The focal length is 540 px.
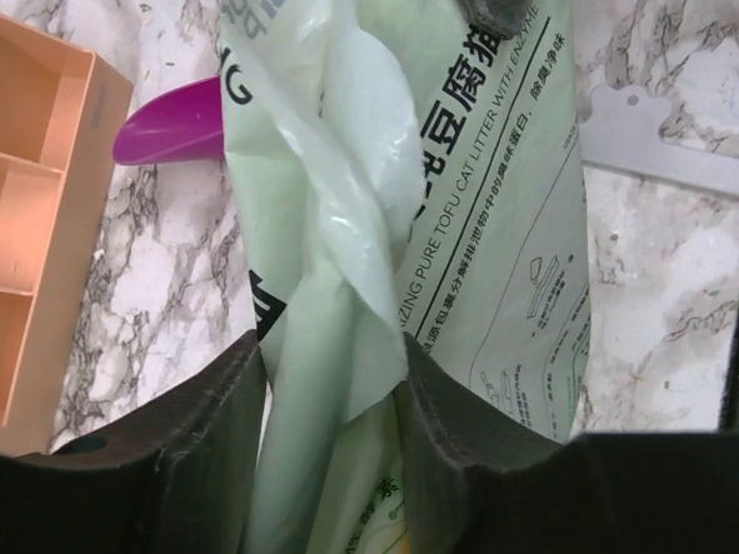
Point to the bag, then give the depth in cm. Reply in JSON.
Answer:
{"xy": [472, 208], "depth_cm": 15.5}

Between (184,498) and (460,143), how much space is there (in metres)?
0.110

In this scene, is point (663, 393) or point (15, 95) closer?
point (663, 393)

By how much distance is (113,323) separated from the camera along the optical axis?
364 millimetres

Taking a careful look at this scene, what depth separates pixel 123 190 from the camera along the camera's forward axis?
37.6 cm

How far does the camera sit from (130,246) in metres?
0.369

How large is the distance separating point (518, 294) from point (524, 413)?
52mm

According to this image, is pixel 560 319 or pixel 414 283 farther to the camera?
pixel 560 319

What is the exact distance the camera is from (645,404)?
305 mm

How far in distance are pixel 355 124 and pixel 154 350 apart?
29.4 cm

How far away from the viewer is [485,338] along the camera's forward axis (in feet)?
0.579

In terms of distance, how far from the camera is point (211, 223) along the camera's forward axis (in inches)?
14.23

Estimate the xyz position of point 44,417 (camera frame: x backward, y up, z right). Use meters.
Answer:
(-0.352, -0.093, -0.216)

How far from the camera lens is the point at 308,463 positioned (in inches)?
4.35

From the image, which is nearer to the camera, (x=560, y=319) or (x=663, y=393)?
(x=560, y=319)

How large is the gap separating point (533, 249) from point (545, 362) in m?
0.052

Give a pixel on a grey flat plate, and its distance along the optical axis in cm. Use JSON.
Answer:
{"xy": [668, 151], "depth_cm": 31.6}

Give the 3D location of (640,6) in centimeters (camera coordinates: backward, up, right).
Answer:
(-33.5, 16.7, 16.7)

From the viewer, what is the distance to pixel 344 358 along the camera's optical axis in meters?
0.111
